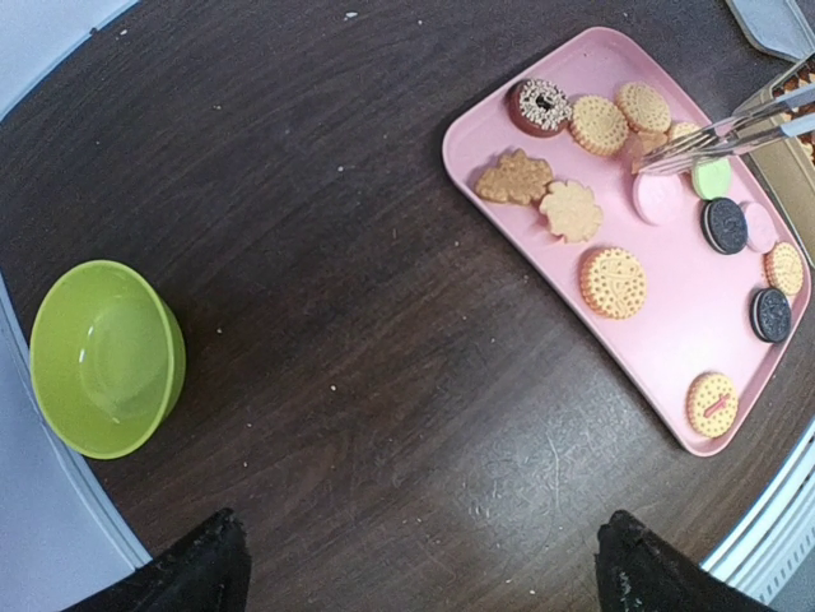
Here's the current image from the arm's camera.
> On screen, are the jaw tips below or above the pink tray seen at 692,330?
below
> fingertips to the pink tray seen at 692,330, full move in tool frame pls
right: 199 mm, down: 34 mm and forward: 185 mm
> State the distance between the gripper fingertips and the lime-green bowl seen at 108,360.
250 mm
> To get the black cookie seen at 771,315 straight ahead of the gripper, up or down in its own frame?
down
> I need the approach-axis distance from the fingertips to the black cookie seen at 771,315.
187 mm
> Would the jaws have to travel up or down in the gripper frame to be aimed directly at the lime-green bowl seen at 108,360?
down
